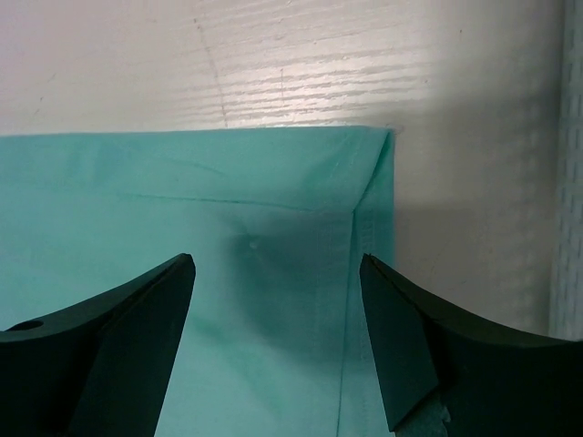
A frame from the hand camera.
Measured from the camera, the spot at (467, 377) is 2.4 inches away.
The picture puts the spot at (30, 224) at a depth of 8.3 inches.
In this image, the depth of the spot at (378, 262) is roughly 5.3 inches.
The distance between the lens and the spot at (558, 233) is 5.9 inches.
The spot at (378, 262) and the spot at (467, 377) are 2.9 inches apart.
